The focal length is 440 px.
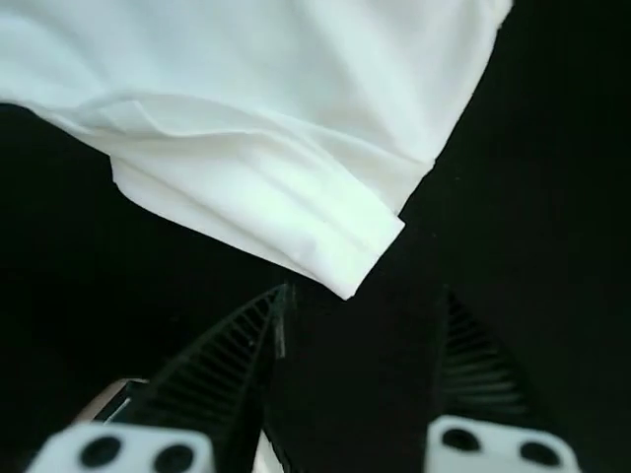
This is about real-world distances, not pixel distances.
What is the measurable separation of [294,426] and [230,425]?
0.151 metres

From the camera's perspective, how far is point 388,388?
0.705 ft

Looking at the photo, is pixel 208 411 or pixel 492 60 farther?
pixel 492 60

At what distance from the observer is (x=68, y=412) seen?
0.706ft

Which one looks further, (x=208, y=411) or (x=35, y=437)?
(x=35, y=437)

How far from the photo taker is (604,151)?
0.173m

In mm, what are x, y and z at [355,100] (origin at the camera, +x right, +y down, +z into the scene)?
(10, -47, 154)

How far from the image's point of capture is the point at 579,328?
205 millimetres

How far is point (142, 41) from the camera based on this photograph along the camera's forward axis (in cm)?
15.2

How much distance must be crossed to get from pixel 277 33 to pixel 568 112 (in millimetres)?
111

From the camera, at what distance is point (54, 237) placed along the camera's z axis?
18.2cm

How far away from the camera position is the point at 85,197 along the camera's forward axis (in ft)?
0.579

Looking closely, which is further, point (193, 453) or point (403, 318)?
point (403, 318)

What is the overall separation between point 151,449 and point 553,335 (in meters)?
0.189

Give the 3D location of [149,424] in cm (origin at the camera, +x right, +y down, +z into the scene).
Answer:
(-3.2, 3.4, 8.1)

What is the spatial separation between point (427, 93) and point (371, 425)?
0.159 m

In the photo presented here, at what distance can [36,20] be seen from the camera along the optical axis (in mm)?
149
